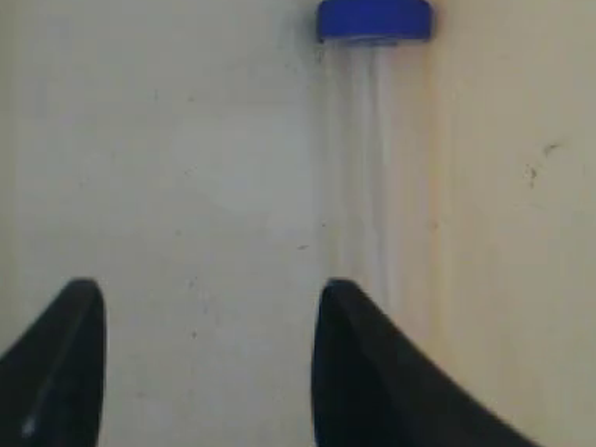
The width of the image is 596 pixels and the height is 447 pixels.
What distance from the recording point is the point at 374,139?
252 mm

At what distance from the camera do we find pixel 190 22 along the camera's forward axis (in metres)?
0.236

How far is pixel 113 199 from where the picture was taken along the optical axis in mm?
239

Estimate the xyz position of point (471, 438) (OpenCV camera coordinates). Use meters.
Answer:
(0.017, 0.021, 0.082)

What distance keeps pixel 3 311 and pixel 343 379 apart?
16.2 cm

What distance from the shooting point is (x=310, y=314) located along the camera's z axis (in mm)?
254

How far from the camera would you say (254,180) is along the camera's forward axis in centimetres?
24.6

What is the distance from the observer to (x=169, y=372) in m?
0.248

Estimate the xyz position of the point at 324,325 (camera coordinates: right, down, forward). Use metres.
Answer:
(0.004, 0.015, 0.116)

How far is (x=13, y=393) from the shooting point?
0.083 m

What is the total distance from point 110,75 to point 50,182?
0.125ft

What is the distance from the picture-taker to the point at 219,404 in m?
0.252

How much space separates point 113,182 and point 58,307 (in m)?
0.139

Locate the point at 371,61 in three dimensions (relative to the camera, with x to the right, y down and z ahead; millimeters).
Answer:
(24, -52, 249)

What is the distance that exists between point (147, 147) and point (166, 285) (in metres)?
0.044

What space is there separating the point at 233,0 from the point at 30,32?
6.4 cm

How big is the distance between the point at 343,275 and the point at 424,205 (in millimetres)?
35

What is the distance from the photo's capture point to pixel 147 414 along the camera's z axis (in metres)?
0.248
